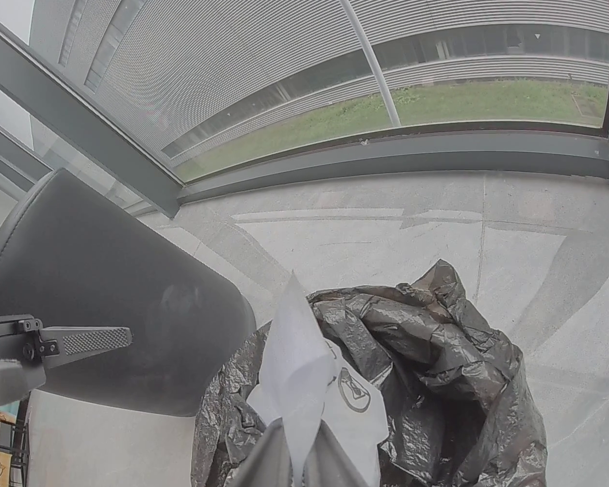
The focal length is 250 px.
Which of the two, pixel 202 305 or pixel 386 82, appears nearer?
pixel 202 305

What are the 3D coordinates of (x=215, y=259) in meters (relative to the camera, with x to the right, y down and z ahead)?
(-0.258, 0.041, 0.701)

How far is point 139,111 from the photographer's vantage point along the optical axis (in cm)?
71.7

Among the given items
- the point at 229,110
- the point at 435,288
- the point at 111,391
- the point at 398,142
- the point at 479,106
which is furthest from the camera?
the point at 229,110

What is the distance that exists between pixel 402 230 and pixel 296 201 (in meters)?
0.293

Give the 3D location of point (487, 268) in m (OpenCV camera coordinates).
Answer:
(0.278, 0.029, 0.333)

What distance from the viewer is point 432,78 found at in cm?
40.8

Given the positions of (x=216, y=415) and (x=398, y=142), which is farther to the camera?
(x=398, y=142)

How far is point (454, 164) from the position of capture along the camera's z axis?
446 mm

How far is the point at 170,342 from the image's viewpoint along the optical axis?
0.984ft

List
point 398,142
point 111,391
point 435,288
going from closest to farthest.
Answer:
point 435,288
point 111,391
point 398,142

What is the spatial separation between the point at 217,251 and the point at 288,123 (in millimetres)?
404

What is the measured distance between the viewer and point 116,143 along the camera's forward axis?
817 millimetres

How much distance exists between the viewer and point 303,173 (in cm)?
65.0

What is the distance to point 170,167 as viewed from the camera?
3.182ft

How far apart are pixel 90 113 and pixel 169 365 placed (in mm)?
1003

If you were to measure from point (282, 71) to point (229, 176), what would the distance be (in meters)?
0.433

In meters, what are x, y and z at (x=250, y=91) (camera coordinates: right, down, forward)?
(-0.127, -0.376, 0.575)

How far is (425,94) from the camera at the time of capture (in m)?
0.439

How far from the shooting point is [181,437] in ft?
1.333

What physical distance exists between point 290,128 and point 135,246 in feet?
1.620

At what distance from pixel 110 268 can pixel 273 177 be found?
52.2 cm

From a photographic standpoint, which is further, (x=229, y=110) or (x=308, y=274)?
(x=229, y=110)
